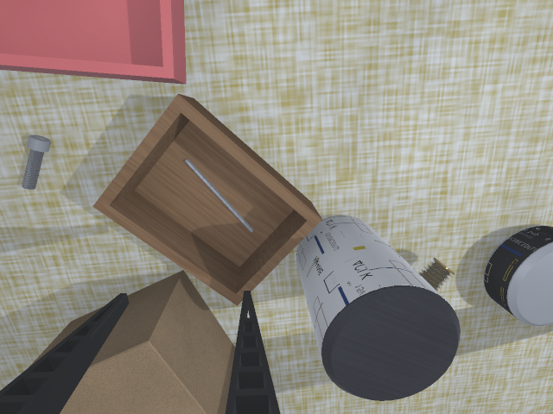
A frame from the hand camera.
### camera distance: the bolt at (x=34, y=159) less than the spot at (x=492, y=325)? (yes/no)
yes

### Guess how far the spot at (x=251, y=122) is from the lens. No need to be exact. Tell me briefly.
Roughly 208 millimetres.

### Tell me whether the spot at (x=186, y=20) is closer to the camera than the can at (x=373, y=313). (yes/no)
no

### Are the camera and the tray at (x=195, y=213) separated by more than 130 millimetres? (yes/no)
yes

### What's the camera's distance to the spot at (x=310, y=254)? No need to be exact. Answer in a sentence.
I'd say 203 millimetres.

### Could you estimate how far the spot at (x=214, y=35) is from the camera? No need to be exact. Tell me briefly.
Maybe 190 millimetres.

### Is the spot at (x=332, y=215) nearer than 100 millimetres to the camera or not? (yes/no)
no

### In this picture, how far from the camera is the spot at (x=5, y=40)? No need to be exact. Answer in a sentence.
Its depth is about 181 millimetres.

